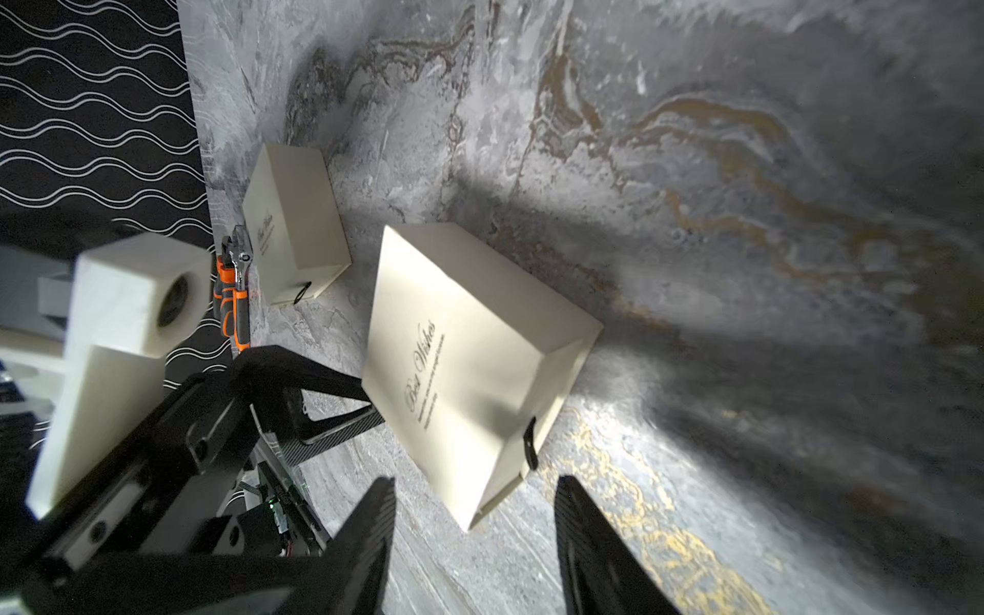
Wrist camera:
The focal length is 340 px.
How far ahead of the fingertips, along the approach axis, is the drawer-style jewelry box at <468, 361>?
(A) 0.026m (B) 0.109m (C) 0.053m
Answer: (A)
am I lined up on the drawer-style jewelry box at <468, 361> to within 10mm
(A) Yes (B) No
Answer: (B)
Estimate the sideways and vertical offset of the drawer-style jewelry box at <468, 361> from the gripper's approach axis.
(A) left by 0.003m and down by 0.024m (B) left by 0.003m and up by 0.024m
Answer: (B)
